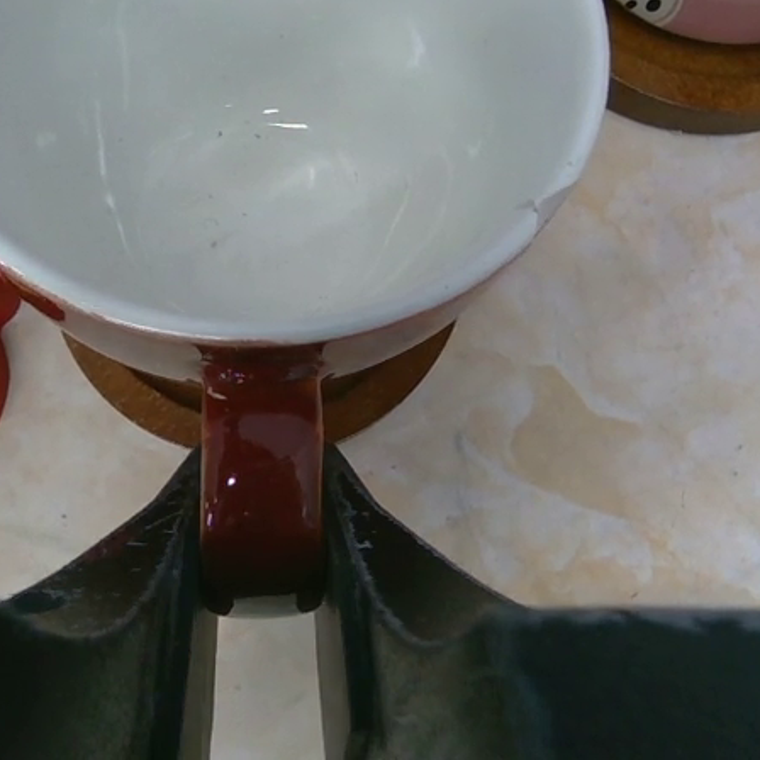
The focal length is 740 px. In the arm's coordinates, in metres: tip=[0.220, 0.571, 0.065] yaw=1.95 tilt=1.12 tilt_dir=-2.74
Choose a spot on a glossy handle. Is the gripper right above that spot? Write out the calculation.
Glossy handle: at (262, 474)
Where the gripper would land: (271, 458)
Gap right in the image ≈ 0.001 m
Gap up in the image ≈ -0.007 m
Image right, in the arm's axes = (cos(yaw), sin(yaw)) = (cos(1.95), sin(1.95)) = (-0.370, 0.929)
Image up, in the arm's axes = (-sin(yaw), cos(yaw)) = (-0.929, -0.370)
Move = gap right × image right + gap up × image up = 0.001 × (-0.370, 0.929) + (-0.007) × (-0.929, -0.370) = (0.006, 0.004) m
Target = tip + move = (0.220, 0.571) + (0.006, 0.004) = (0.226, 0.575) m
Length of the move = √(0.006² + 0.004²) = 0.007 m
Lined up (within 0.02 m)? 0.007 < 0.02, so yes
